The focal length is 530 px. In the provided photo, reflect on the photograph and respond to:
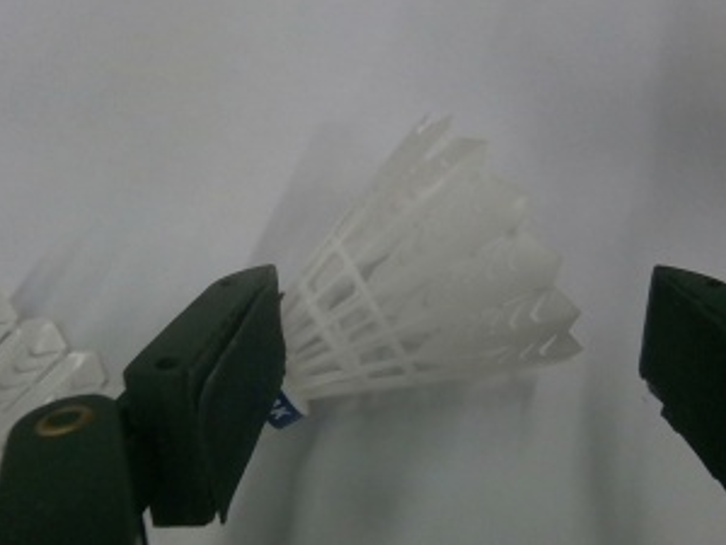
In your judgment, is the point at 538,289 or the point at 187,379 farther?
the point at 538,289

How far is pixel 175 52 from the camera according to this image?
0.172m

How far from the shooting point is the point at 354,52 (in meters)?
0.181

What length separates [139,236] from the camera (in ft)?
0.477

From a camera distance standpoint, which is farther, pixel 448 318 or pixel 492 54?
pixel 492 54

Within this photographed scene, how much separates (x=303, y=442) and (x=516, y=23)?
0.554 feet

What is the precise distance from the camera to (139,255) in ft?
0.471

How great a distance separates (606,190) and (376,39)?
9.5 cm

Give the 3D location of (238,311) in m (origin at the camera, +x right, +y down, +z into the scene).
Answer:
(-0.019, 0.006, 0.085)

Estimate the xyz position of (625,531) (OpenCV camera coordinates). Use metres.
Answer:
(0.066, 0.066, 0.127)

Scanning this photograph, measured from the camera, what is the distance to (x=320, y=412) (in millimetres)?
132

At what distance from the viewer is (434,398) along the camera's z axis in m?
0.136

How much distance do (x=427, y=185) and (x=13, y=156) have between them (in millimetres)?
122

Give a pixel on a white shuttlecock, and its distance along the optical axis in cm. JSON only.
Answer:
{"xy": [431, 291], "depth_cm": 10.0}

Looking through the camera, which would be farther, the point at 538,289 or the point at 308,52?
the point at 308,52

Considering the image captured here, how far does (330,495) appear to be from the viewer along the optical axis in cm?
12.5

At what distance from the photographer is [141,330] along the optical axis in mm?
136

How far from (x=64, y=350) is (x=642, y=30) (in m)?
0.230
